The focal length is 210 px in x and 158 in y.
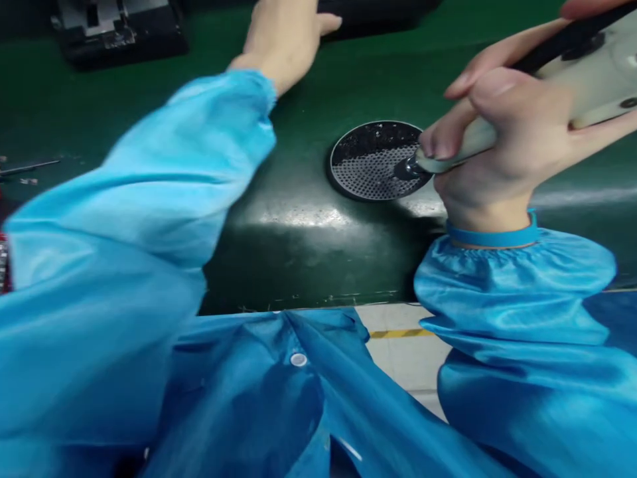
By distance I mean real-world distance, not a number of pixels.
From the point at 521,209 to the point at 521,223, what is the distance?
1.5 cm

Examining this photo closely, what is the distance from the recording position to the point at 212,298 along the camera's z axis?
242 millimetres

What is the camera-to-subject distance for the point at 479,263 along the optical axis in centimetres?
23.3

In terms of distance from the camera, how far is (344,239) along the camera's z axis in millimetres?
272

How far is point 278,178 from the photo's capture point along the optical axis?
256 millimetres

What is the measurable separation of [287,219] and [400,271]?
0.16m

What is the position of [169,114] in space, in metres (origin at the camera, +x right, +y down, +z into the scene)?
(-0.082, -0.093, 0.096)

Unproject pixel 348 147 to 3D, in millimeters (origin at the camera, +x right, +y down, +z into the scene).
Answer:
(31, -139, 254)

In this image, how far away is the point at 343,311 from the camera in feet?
1.52

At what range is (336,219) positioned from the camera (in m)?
0.27

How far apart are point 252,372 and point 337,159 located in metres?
0.33

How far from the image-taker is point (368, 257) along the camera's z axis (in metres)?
0.28

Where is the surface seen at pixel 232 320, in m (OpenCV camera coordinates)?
(-0.140, 0.179, 0.321)

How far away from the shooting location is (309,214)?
26.3 cm

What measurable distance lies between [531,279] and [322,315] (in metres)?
0.28

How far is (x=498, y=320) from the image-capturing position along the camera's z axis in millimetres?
238
